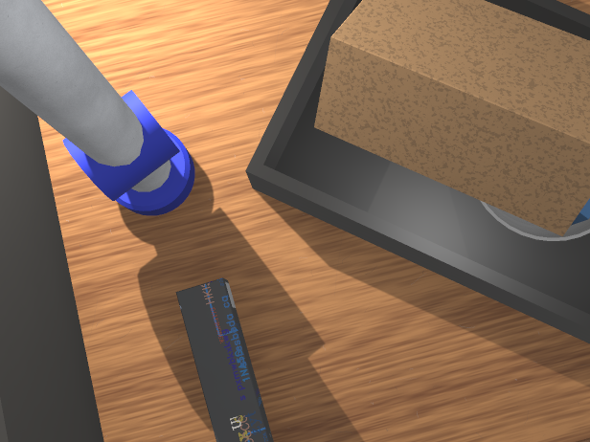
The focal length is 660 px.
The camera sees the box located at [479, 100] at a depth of 0.452 m.
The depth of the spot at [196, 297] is 0.588 m.
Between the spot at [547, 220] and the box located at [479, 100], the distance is 0.113 m.
